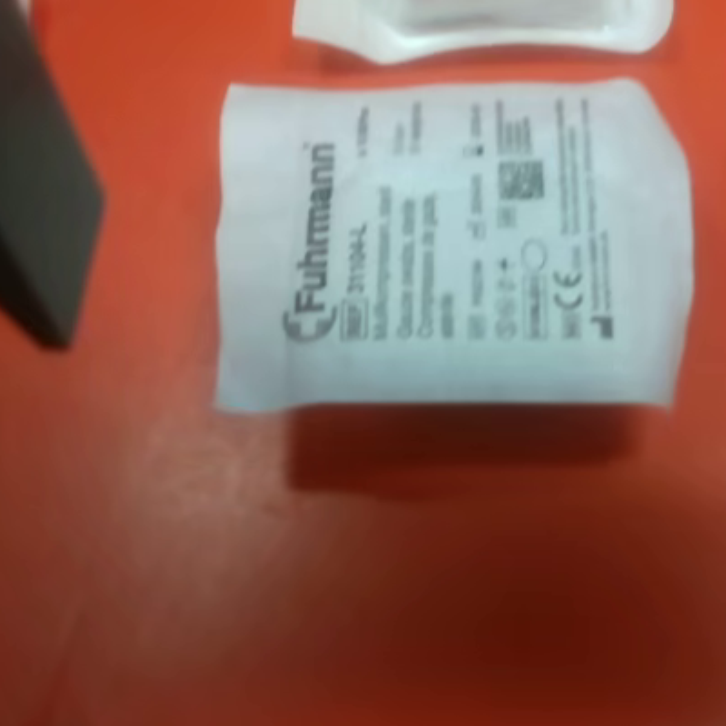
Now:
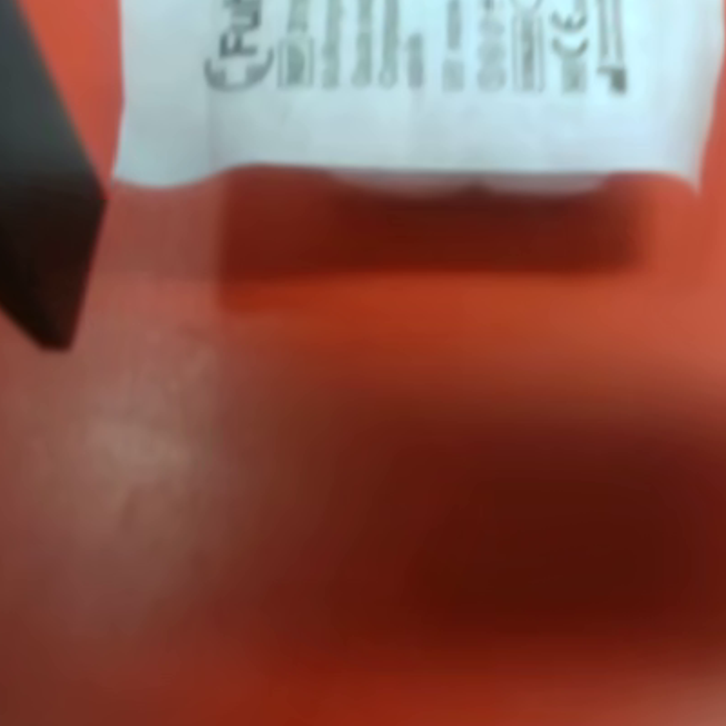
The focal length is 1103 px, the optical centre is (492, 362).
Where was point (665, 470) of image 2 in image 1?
[649, 630]
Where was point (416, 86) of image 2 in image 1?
[447, 337]
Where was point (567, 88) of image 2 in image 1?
[566, 335]
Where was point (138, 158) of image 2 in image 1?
[232, 396]
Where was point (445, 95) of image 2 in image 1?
[470, 344]
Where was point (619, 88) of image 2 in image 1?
[608, 334]
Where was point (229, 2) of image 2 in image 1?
[302, 265]
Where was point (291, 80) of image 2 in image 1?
[350, 333]
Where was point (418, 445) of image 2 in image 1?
[453, 607]
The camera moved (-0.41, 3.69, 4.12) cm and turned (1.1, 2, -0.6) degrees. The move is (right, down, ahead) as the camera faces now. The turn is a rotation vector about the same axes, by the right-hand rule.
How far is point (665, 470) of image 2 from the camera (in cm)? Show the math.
Match in image 1: (649, 630)
Lens distortion: small
Corrected for the turn = (649, 630) rotated by (-1.1, -2, 0.6) degrees = (608, 653)
Parallax in y = 653 − 470 = 183 px
Pixels from centre = 653 − 362 = 291 px
Depth = (focal length × move down − pixels from centre × move ahead) / parallax = (1103 × 3.69 − 291 × 4.12) / 183 = (4070.07 − 1198.92) / 183 = 2871.15 / 183 = 15.7 cm
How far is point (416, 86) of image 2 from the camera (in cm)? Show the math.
Match in image 1: (447, 337)
Lens distortion: small
Corrected for the turn = (447, 337) rotated by (-1.1, -2, 0.6) degrees = (409, 357)
Parallax in y = 357 − 86 = 271 px
Pixels from centre = 357 − 362 = -5 px
Depth = (focal length × move down − pixels from centre × move ahead) / parallax = (1103 × 3.69 − (-5) × 4.12) / 271 = (4070.07 − (-20.6)) / 271 = 4090.67 / 271 = 15.1 cm
